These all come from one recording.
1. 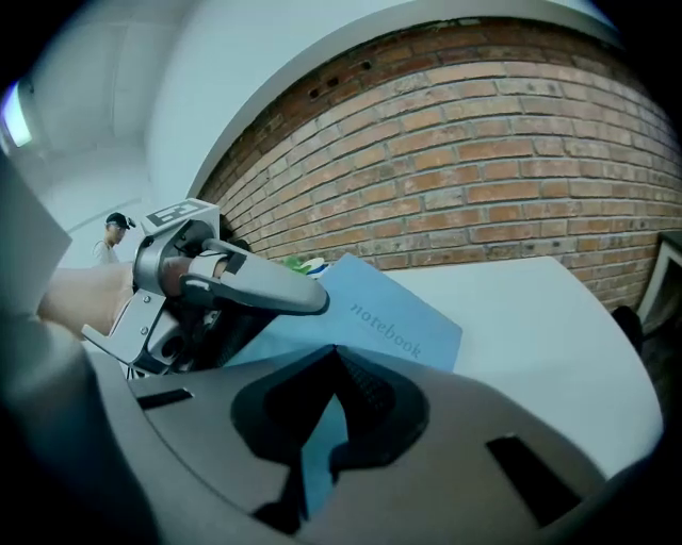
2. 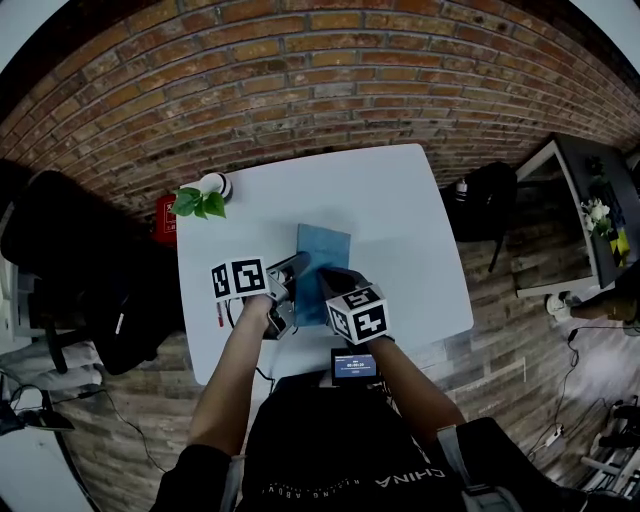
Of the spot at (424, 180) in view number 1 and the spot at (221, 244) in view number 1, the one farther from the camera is the spot at (424, 180) in view number 1.
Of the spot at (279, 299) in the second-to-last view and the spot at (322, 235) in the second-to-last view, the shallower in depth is the spot at (279, 299) in the second-to-last view.
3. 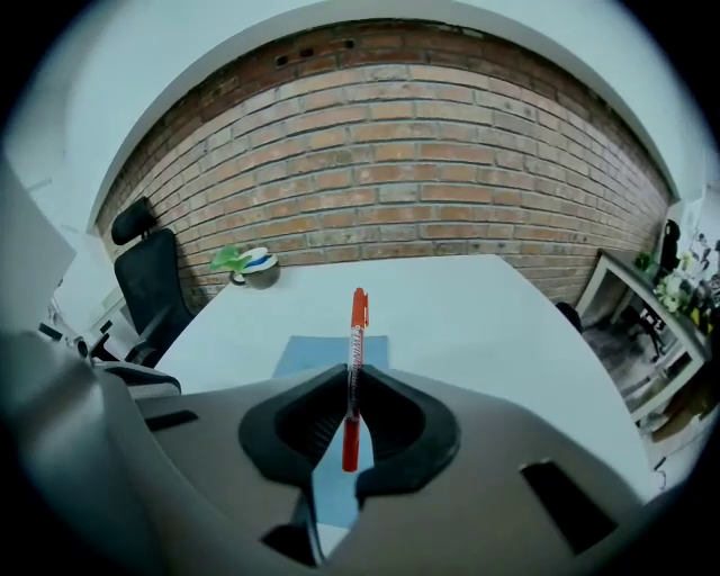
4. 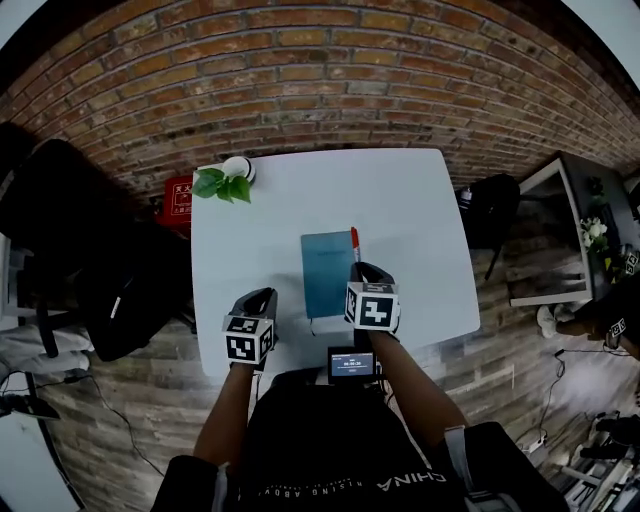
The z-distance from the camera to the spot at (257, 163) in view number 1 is 62 centimetres.
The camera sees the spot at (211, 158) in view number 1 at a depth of 59 centimetres.
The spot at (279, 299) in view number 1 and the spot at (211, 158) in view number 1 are 96 centimetres apart.
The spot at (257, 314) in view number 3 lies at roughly 32 centimetres from the camera.
